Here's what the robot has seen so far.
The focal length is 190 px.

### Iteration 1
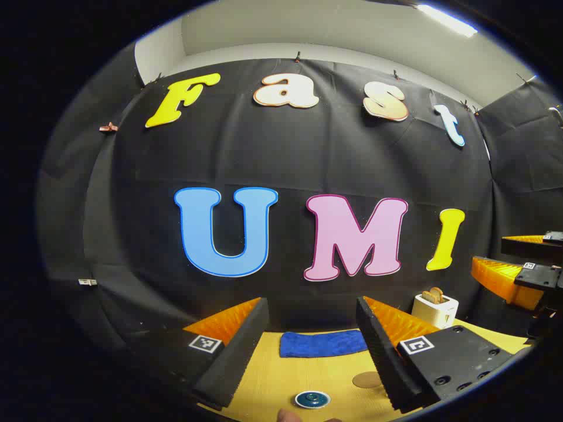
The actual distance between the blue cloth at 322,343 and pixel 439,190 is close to thirty-two inches.

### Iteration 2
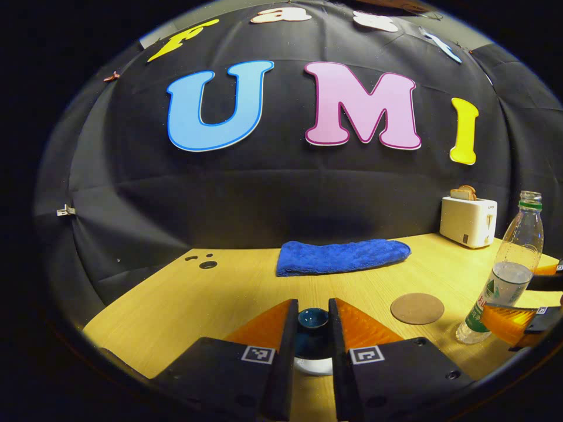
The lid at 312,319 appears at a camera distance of four inches.

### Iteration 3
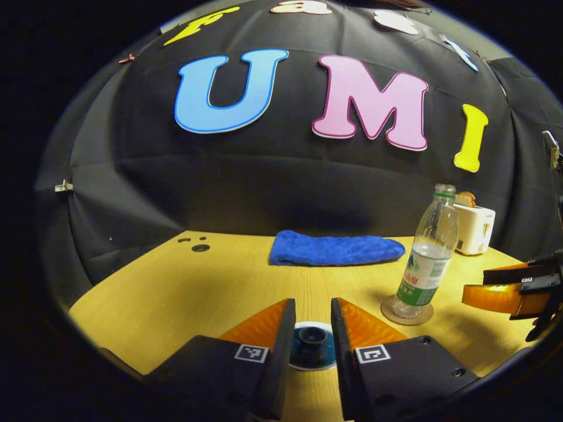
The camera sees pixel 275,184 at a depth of twenty inches.
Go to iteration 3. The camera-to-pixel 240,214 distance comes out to twenty-three inches.
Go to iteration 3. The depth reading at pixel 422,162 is seventeen inches.
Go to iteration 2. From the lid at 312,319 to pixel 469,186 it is twenty-seven inches.
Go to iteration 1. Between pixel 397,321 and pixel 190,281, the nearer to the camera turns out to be pixel 397,321.
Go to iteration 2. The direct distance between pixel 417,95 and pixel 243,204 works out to twenty-six inches.
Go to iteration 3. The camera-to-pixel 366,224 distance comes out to twenty-one inches.
